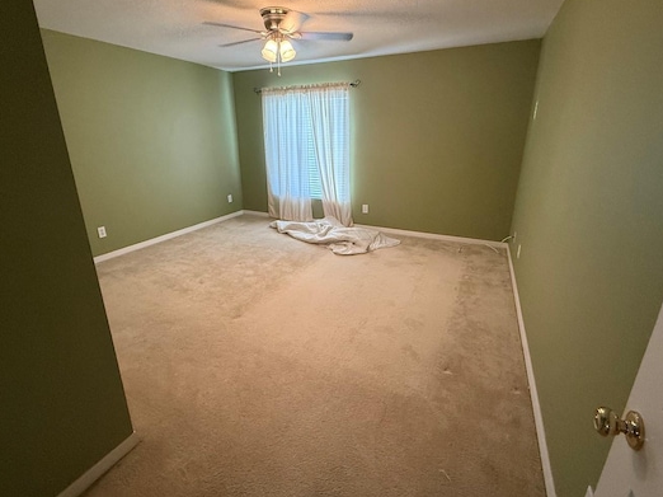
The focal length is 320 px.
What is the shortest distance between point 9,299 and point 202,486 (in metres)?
0.99

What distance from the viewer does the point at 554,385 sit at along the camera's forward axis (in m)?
1.43

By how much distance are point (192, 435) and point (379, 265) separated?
2.31 m

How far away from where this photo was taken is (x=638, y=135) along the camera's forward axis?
37.3 inches

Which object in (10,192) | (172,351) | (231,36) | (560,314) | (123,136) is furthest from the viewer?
(123,136)

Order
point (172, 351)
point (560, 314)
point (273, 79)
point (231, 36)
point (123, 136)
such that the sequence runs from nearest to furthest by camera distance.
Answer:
point (560, 314)
point (172, 351)
point (231, 36)
point (123, 136)
point (273, 79)

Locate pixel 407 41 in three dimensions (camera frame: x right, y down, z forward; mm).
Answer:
(723, -2020, 3064)

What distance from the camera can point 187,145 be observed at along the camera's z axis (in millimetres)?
4118

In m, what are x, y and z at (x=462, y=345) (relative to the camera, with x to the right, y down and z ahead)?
(0.85, 0.62, 2.17)

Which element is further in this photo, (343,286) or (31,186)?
(343,286)

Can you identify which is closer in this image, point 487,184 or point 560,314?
point 560,314

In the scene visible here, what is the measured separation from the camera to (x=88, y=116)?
9.95ft

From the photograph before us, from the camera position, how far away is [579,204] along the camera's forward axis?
1.39 m

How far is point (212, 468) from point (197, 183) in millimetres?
3781

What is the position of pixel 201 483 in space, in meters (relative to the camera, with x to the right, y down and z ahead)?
(-0.53, 0.95, 1.31)

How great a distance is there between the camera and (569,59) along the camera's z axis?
1837 mm

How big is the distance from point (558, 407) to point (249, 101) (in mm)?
4801

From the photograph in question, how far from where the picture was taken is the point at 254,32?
261 centimetres

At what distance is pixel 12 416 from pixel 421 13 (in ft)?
10.2

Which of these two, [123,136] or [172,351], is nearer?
[172,351]

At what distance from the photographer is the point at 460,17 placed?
2.39m

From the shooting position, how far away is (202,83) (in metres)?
4.14

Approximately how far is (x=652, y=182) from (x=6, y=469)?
6.92ft
